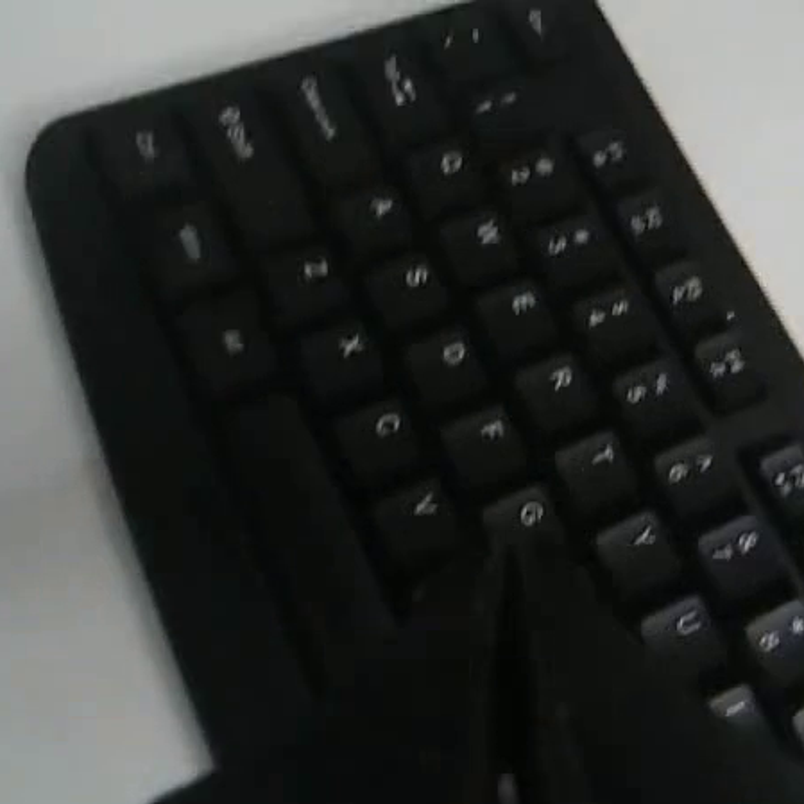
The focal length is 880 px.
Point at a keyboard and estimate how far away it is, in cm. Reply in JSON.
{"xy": [464, 269], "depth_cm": 19.0}
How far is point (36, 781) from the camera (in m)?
0.164
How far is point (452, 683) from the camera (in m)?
0.077
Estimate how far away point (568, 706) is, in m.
0.072
